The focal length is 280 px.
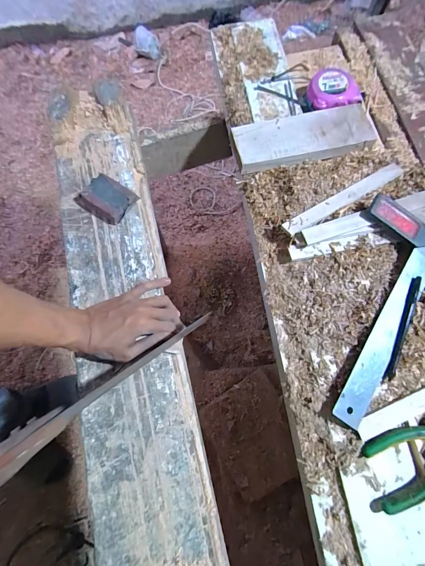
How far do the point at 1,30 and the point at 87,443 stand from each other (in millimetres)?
2128

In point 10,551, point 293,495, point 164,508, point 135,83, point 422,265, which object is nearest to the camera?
point 164,508

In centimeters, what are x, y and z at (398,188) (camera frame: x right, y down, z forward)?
(29.2, -14.9, 43.7)

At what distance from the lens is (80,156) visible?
478 mm

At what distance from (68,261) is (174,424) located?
0.279m

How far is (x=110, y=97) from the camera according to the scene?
49.1cm

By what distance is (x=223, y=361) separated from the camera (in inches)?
32.16

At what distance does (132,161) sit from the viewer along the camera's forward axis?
478mm

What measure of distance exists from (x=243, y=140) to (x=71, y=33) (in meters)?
1.718

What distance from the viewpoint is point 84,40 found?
1521 mm

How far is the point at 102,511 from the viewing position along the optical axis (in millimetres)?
318

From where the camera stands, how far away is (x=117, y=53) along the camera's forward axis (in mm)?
1518

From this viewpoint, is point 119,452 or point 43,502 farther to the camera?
point 43,502

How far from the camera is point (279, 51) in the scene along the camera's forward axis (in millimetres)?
540

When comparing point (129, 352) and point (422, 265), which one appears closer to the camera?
point (129, 352)

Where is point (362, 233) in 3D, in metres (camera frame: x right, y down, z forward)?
(0.220, -0.072, 0.407)

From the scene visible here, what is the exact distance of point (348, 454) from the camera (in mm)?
335

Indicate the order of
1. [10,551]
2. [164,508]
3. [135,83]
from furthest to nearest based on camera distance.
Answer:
[135,83]
[10,551]
[164,508]

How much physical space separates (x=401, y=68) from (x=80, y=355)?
0.730m

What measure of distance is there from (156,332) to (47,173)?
1180 millimetres

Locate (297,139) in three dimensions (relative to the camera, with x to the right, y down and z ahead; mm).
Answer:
(135, -229, 445)

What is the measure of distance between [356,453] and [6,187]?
1.465 meters

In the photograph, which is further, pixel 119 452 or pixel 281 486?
pixel 281 486
